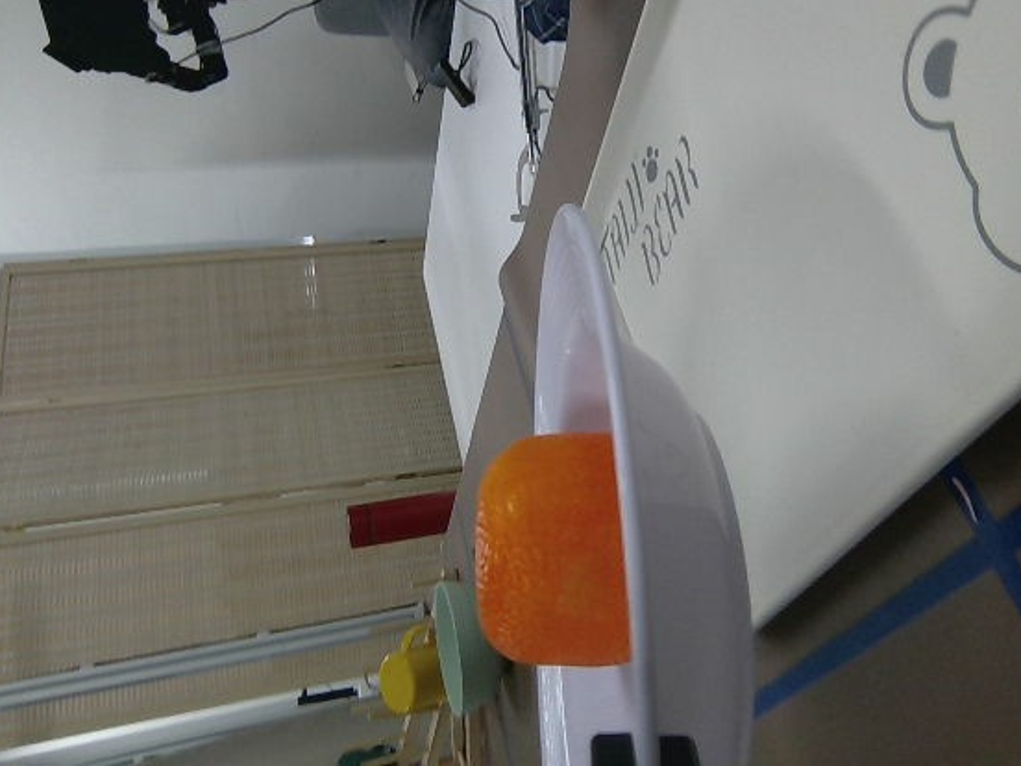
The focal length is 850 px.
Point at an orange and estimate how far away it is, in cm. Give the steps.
Pixel: (552, 580)
Edges: (539, 437), (557, 664)
Apparent size = sqrt((557 - 539)**2 + (664 - 437)**2) = 228 px
Actual size ~ 5.3 cm
Distance from the camera = focal length * actual size / apparent size = 850 * 5.3 / 228 = 19.8 cm
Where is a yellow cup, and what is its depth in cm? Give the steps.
Pixel: (411, 674)
Edges: (403, 634), (415, 711)
Apparent size = sqrt((415 - 403)**2 + (711 - 634)**2) = 78 px
Actual size ~ 8.7 cm
Distance from the camera = focal length * actual size / apparent size = 850 * 8.7 / 78 = 94.8 cm
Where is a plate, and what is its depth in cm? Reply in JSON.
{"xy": [683, 691], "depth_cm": 15.1}
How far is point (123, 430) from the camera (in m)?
2.007
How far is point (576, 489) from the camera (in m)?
0.200
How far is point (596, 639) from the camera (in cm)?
19.5
